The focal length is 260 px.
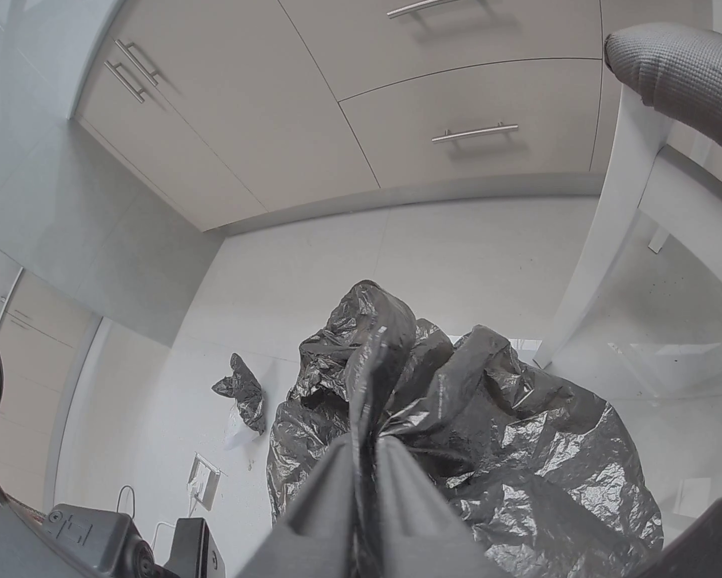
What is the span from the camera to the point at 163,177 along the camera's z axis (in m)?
0.69

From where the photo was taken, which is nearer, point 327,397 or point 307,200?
point 327,397

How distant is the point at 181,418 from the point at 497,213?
1.05 meters

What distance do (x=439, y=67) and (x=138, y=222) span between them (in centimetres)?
99.0

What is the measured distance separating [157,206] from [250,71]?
67.9 centimetres

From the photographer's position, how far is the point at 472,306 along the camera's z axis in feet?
1.56

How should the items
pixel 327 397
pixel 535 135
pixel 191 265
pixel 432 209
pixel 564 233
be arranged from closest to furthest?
1. pixel 327 397
2. pixel 535 135
3. pixel 564 233
4. pixel 432 209
5. pixel 191 265

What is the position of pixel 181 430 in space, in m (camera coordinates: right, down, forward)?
(-0.546, 0.422, 0.621)

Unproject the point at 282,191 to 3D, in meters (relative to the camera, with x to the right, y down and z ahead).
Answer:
(-0.214, -0.268, 0.673)

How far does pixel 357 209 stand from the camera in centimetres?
75.4

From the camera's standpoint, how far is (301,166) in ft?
1.92

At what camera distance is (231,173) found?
64.0cm

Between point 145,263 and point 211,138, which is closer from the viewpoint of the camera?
point 211,138

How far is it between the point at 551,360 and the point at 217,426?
2.513ft

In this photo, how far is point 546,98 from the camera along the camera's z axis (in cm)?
30.9

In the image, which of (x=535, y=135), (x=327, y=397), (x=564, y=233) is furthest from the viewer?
(x=564, y=233)

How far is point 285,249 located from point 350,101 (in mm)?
507

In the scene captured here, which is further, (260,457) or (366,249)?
(366,249)

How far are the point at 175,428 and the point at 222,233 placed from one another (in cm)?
79.7

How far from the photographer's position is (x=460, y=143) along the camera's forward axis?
438 millimetres

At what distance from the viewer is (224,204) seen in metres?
0.77

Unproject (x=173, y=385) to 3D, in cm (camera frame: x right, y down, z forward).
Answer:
(-64.7, 32.3, 73.6)

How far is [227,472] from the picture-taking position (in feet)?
1.63
